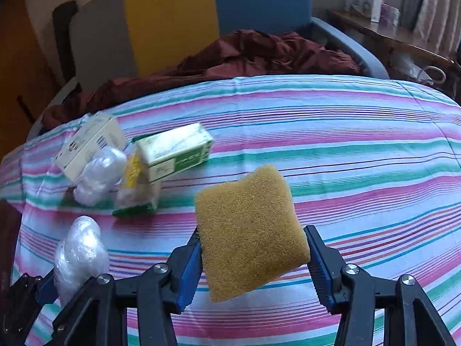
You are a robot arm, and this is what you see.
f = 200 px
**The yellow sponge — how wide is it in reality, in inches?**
I'd estimate 2.0 inches.

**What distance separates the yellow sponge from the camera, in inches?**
Maybe 3.9 inches.

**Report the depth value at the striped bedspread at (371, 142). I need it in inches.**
That's 8.5 inches.

